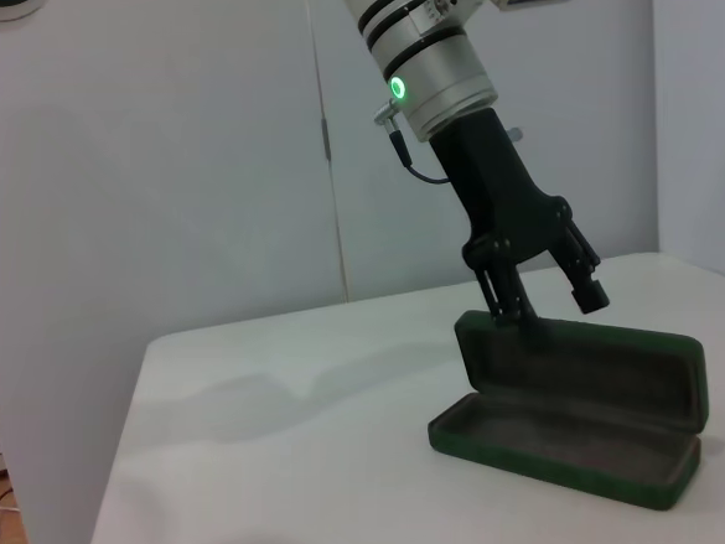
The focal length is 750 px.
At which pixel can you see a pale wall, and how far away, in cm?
[187, 156], 77.4 cm

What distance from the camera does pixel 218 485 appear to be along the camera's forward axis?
50.9 centimetres

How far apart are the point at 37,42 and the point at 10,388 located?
358 millimetres

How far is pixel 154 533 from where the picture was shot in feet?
1.522

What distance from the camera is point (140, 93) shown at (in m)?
0.746

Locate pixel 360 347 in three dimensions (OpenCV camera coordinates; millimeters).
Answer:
(-2, 72, 717)

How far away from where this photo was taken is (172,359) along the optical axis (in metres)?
0.733

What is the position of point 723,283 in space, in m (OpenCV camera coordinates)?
(0.376, 0.012, 0.787)

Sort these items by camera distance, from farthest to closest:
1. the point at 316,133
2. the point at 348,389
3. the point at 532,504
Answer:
the point at 316,133, the point at 348,389, the point at 532,504

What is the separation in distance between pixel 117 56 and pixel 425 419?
0.457 meters

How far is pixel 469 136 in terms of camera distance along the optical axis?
462 millimetres

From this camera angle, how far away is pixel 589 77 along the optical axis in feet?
2.762

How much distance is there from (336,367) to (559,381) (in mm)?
226

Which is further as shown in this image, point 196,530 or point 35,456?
point 35,456

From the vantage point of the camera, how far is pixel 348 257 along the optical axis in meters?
0.851

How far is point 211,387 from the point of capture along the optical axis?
663 millimetres

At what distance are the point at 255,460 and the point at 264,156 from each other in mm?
364

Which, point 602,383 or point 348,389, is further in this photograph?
point 348,389
